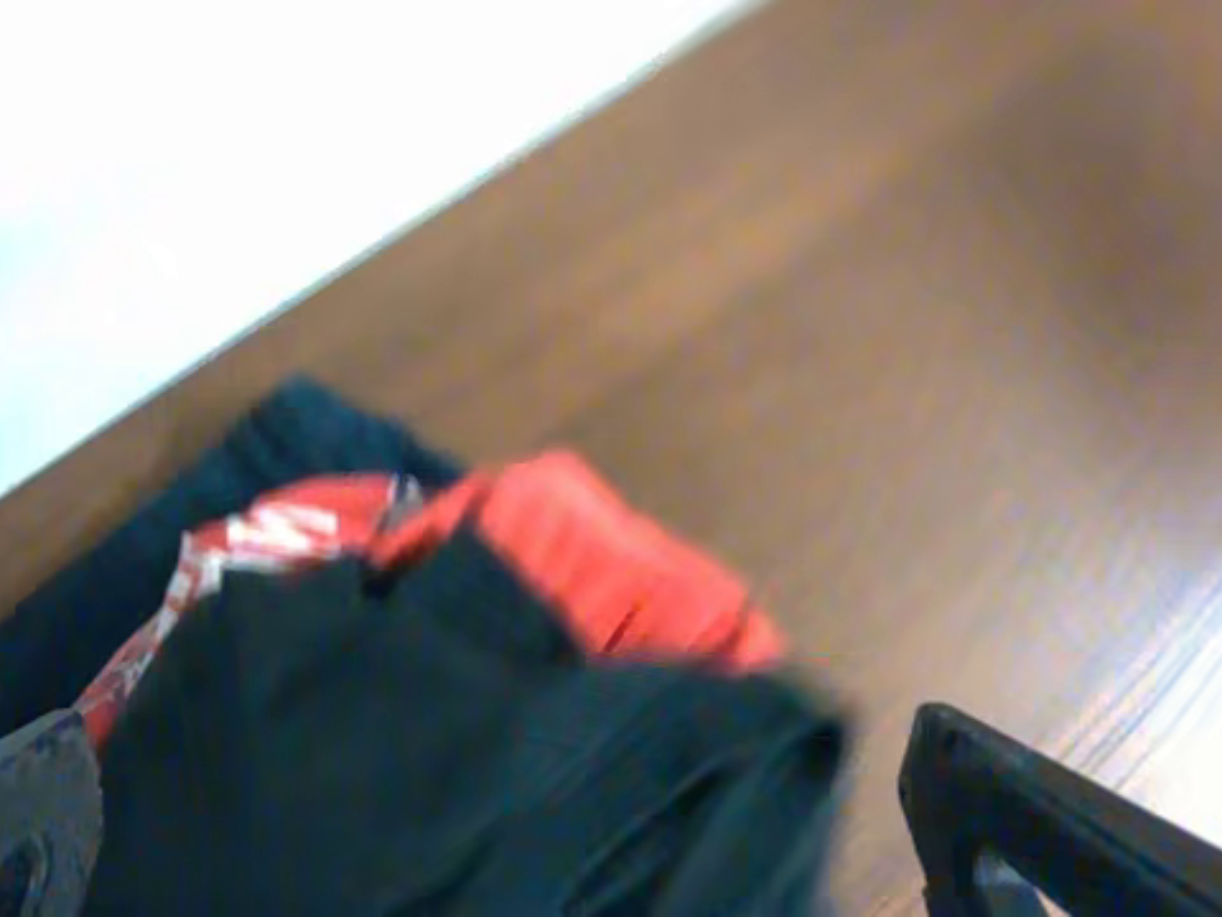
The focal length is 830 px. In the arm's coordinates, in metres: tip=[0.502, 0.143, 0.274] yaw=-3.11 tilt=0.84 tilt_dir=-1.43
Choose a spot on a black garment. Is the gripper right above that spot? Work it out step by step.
Black garment: pixel (383, 760)
Where the gripper would land: (579, 777)
Error right in the picture: about -0.042 m
Error up in the picture: about 0.002 m
Picture right, in the arm's axes = (cos(yaw), sin(yaw)) = (cos(-3.11), sin(-3.11)) = (-1.000, -0.032)
Picture up, in the arm's axes = (-sin(yaw), cos(yaw)) = (0.032, -1.000)
Move = error right * picture right + error up * picture up = -0.042 * (-1.000, -0.032) + 0.002 * (0.032, -1.000) = (0.042, -0.001) m
Target = tip + move = (0.502, 0.143) + (0.042, -0.001) = (0.544, 0.142) m
Distance to move = sqrt(0.042^2 + (-0.001)^2) = 0.042 m
Lined up (within 0.02 m)? 0.042 >= 0.02, so no
